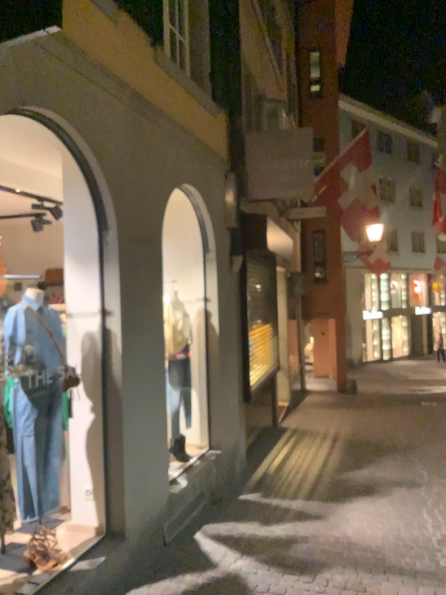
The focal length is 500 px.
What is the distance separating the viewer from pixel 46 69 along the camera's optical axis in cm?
266

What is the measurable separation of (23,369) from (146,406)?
3.54 feet

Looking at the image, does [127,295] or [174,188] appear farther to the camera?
[174,188]

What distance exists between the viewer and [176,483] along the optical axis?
423cm

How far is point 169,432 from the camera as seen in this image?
4.13 m

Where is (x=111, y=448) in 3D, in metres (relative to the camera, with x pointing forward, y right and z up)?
(3.32, -0.73, -1.04)

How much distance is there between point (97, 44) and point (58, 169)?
3.27ft

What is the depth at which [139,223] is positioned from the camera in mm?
3553

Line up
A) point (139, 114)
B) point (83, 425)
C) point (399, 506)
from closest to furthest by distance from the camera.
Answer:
point (83, 425), point (139, 114), point (399, 506)

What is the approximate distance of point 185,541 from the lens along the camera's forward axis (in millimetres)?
3809

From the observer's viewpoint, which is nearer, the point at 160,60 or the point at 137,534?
the point at 137,534

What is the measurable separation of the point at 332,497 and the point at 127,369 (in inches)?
104

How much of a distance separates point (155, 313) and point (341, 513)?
98.3 inches

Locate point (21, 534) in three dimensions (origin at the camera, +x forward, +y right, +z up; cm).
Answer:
(286, -115, -139)

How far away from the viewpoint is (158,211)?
153 inches

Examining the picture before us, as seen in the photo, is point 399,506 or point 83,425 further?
point 399,506

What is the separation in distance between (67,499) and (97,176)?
2.17 metres

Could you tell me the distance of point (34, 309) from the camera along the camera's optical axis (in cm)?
296

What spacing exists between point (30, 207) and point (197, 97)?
1.94 metres

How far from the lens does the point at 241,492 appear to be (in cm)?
485

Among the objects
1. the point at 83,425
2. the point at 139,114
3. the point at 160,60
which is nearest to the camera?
the point at 83,425

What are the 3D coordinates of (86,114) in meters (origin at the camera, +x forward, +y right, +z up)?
(3.04, -0.82, 1.07)

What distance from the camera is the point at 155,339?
3.66 meters
